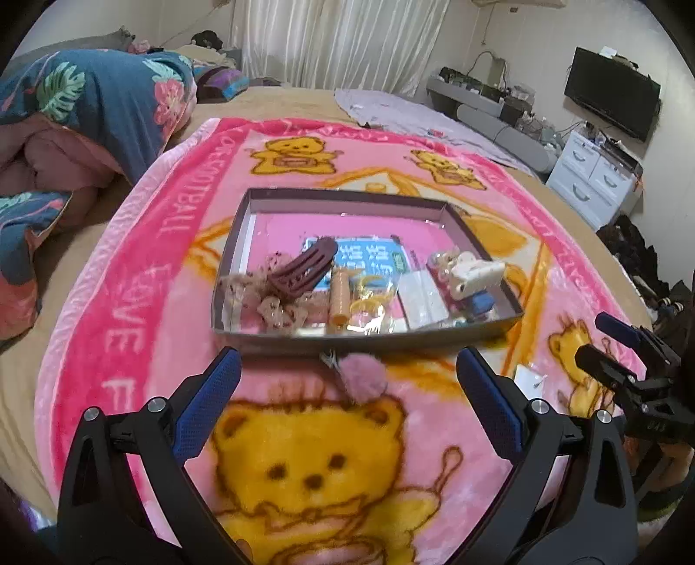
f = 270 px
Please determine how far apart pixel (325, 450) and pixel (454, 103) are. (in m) Close to 2.920 m.
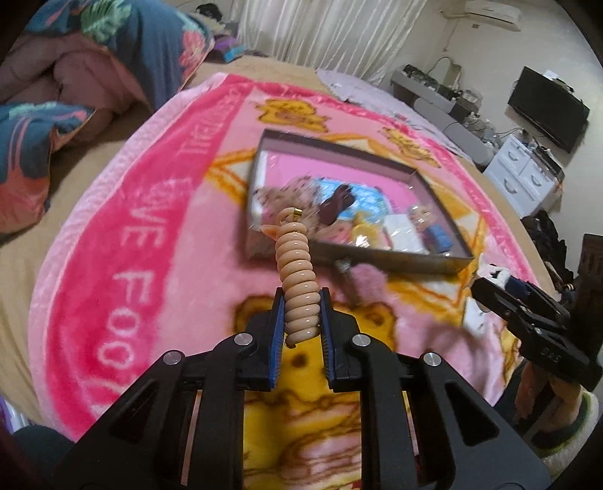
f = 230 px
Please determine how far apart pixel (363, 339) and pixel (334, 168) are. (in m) Close to 0.336 m.
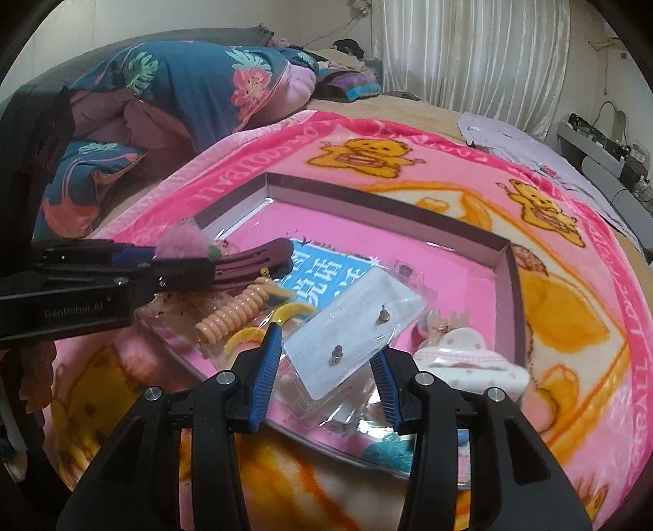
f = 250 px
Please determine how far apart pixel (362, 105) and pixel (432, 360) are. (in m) Close to 1.134 m.
